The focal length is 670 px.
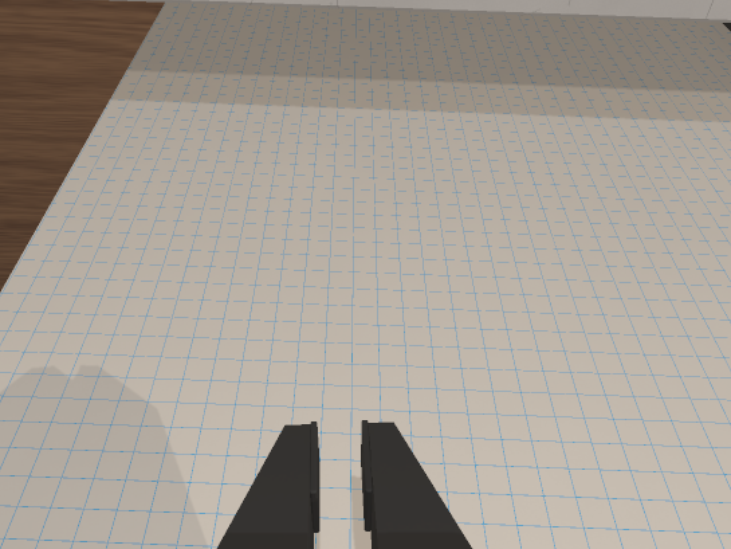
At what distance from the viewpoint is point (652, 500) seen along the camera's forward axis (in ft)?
0.662

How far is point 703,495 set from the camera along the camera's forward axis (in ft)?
0.669

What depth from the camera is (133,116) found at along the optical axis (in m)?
0.349

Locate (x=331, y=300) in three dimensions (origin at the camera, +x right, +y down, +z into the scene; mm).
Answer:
(-13, 10, 256)

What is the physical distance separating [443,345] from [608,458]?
0.213ft

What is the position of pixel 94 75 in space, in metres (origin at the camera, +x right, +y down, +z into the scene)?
(-0.504, -0.369, 1.223)

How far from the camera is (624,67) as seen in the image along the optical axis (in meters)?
0.421

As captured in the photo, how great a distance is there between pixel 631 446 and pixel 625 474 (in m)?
0.011

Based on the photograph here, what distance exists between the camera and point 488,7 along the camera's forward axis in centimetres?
27.9

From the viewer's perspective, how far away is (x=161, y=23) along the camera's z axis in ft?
1.439

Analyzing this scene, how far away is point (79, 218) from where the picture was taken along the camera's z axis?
0.284 meters

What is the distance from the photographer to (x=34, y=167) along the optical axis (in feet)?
4.448

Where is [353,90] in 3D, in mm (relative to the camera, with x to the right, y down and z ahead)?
(-7, -105, 382)

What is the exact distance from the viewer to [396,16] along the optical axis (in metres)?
0.465
